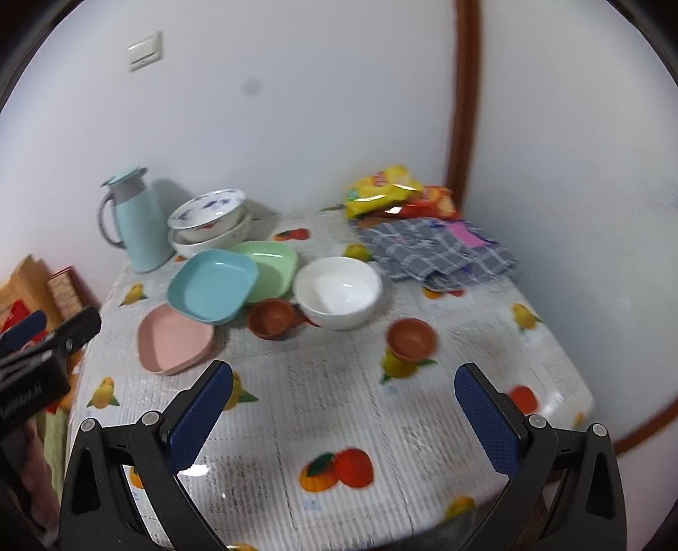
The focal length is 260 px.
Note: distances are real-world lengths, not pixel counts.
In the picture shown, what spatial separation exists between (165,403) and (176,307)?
0.479ft

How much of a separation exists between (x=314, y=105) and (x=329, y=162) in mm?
158

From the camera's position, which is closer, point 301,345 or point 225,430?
point 225,430

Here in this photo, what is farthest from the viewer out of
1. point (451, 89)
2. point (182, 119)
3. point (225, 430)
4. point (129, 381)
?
point (451, 89)

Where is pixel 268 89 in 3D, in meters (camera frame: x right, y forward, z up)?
(-0.173, 0.446, 0.453)

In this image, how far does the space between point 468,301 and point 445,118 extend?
0.547 metres

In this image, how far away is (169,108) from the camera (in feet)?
1.275

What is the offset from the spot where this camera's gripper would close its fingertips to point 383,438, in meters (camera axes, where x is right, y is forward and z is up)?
(0.045, 0.139, -0.139)

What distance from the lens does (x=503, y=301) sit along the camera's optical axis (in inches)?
16.42

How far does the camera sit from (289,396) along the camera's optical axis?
30.8 centimetres

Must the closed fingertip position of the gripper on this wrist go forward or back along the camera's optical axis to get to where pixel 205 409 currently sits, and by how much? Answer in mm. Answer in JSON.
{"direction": "back", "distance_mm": 48}

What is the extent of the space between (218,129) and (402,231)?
1.585ft

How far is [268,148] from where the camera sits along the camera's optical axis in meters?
0.546

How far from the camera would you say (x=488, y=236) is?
506mm

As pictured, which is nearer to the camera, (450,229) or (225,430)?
(225,430)

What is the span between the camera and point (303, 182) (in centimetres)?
63.0

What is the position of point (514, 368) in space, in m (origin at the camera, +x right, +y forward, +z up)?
(0.255, 0.319, -0.119)

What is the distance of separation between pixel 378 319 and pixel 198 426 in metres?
0.343

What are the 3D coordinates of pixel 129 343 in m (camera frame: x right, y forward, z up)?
(-0.388, 0.345, -0.099)

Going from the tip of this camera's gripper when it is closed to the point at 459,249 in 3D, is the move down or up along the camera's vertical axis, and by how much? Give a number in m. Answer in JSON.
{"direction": "up", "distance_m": 0.115}

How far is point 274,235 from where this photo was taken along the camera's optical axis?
573mm

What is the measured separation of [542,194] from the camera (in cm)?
42.5

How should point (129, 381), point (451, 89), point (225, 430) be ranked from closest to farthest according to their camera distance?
point (225, 430)
point (129, 381)
point (451, 89)

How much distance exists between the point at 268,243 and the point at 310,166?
0.867ft

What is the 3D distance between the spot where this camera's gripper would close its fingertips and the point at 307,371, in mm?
225

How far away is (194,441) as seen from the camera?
0.070 metres

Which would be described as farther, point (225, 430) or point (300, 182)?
point (300, 182)
